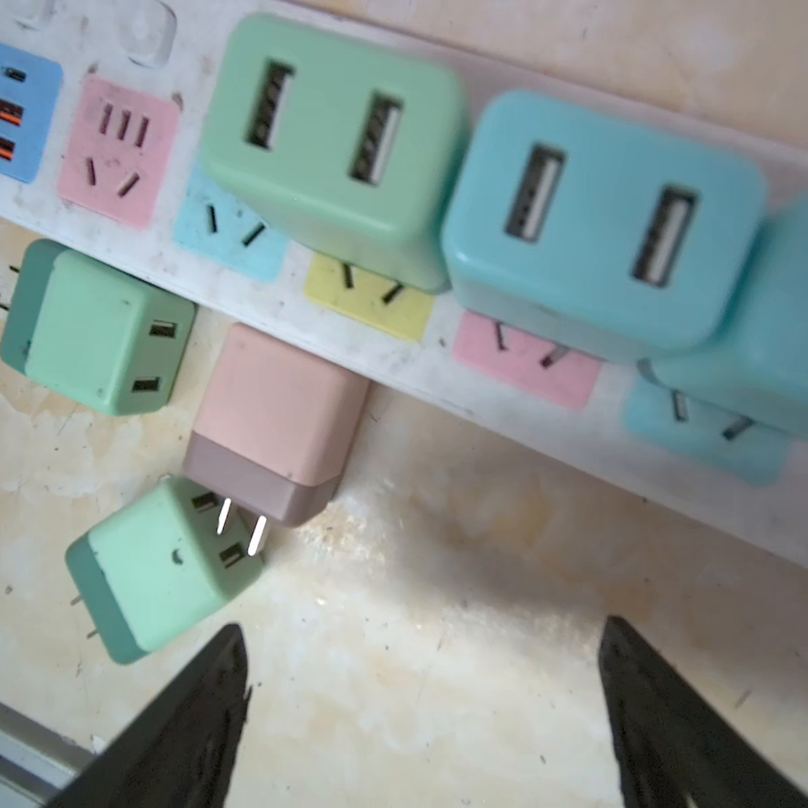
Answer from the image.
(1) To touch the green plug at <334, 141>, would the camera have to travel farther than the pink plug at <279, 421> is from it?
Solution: no
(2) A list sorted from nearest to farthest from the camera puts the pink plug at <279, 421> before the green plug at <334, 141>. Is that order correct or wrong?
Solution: wrong
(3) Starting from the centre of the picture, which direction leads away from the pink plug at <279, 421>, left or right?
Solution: right
